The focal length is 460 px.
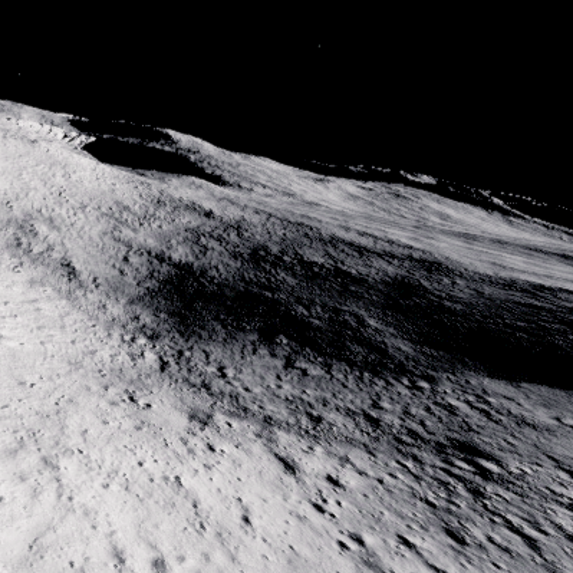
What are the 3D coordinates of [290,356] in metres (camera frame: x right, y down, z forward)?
(0.19, 5.74, 40.01)

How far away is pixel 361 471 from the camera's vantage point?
21.6 metres

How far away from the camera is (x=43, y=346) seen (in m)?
30.3

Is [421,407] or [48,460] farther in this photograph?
[421,407]

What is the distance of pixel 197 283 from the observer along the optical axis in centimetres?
5627

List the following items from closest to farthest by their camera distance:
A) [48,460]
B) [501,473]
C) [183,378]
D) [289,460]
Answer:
[48,460]
[289,460]
[501,473]
[183,378]

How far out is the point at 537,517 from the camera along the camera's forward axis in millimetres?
19645

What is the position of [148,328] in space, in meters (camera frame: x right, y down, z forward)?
(-13.12, 3.78, 43.11)

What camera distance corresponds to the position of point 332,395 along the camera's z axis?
32.7 m

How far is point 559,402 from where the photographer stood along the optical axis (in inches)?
1399

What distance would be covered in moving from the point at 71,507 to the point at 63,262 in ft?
143

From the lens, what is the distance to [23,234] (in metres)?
51.9

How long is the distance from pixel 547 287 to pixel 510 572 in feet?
225

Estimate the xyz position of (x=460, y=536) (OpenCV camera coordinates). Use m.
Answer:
(5.79, 8.34, 17.30)

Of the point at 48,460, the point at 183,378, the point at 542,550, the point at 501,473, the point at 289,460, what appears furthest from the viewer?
the point at 183,378

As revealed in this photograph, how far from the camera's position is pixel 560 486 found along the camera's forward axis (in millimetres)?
22993

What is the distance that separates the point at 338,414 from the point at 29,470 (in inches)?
740

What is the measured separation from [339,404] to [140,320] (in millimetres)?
22436

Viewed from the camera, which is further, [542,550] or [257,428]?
[257,428]

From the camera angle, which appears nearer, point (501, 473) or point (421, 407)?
point (501, 473)

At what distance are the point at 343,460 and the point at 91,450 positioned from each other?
11366 millimetres

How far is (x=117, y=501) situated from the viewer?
14.1 m

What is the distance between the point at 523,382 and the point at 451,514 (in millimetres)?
24179
